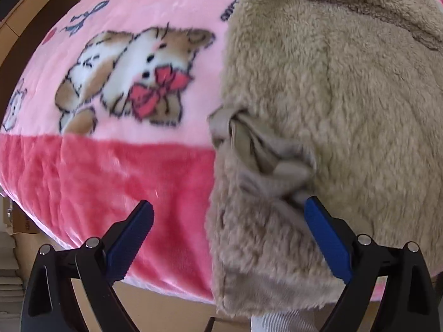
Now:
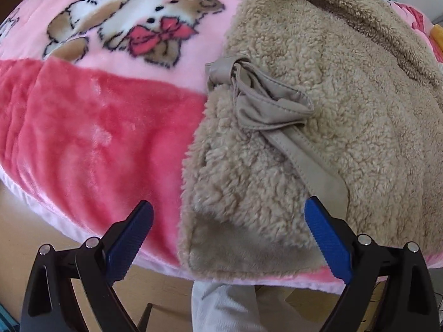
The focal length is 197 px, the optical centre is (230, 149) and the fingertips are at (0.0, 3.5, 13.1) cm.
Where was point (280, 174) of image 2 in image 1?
[292, 231]
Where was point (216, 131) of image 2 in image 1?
[228, 195]
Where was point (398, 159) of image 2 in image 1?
[429, 164]
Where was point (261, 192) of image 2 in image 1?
[276, 249]
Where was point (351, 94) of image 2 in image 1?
[368, 111]
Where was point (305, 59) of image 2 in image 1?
[307, 89]
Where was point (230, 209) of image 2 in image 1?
[251, 263]
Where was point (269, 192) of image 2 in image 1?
[283, 248]
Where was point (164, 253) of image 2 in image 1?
[205, 293]
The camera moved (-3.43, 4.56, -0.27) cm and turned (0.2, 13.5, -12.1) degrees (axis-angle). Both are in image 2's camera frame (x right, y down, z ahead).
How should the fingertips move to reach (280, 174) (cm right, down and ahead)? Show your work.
Match in image 1: (292, 231)
Lens distortion: too large to triangulate
Depth by eye ≈ 14.1 cm
Right of the camera = (x − centre x) × depth / focal length = (280 − 230) × 14.1 / 197 = 3.6 cm
Down from the camera = (y − centre y) × depth / focal length = (174 − 149) × 14.1 / 197 = 1.8 cm
From the fingertips = (right, down, depth) − fingertips = (3.6, 1.8, 14.1) − (0.0, 3.5, 13.1) = (3.6, -1.7, 1.0) cm
Between the fingers? maybe
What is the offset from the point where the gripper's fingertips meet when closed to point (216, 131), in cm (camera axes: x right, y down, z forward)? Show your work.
Match in image 1: (228, 195)
Lens distortion: small
Corrected for the turn = (228, 195) rotated by (-0.2, -13.5, 12.1) degrees = (171, 191)
Disparity in y = 191 − 131 = 60 px
Pixels from centre = 191 − 149 = 42 px
Depth = (focal length × move down − pixels from centre × move ahead) / disparity = (197 × 4.56 − 42 × (-0.27)) / 60 = (898.32 − (-11.34)) / 60 = 909.66 / 60 = 15.2 cm
Right of the camera = (x − centre x) × depth / focal length = (216 − 230) × 15.2 / 197 = -1.1 cm
Down from the camera = (y − centre y) × depth / focal length = (131 − 149) × 15.2 / 197 = -1.4 cm
From the fingertips = (right, down, depth) − fingertips = (-1.1, -1.4, 15.2) − (0.0, 3.5, 13.1) = (-1.1, -4.9, 2.1) cm
Between the fingers? no
